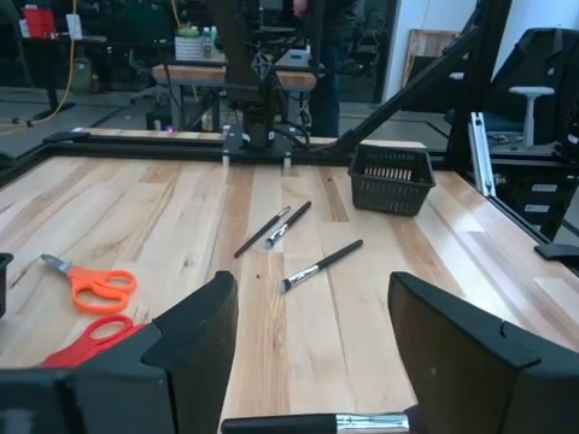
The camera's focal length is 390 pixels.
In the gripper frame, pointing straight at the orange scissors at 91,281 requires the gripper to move down.
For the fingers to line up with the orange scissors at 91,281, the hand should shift 8 in to the left.
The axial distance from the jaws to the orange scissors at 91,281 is 9 in.
